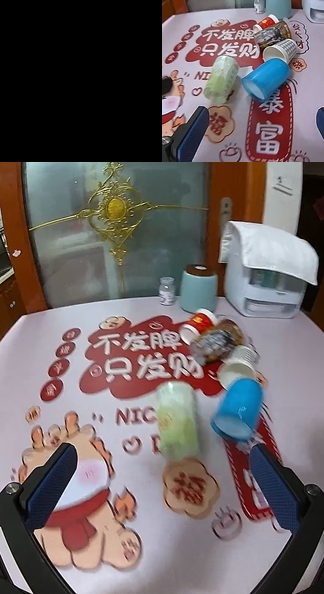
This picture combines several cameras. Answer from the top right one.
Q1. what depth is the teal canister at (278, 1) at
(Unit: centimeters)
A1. 56.3 centimeters.

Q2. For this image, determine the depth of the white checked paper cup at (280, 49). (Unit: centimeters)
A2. Roughly 36.8 centimeters from the viewpoint.

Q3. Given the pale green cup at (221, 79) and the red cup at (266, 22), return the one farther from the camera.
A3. The red cup is further away.

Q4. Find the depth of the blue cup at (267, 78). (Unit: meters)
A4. It's about 0.321 meters away.

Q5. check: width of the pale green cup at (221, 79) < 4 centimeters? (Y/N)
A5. N

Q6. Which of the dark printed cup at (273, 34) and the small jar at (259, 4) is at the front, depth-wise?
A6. The dark printed cup is closer to the camera.

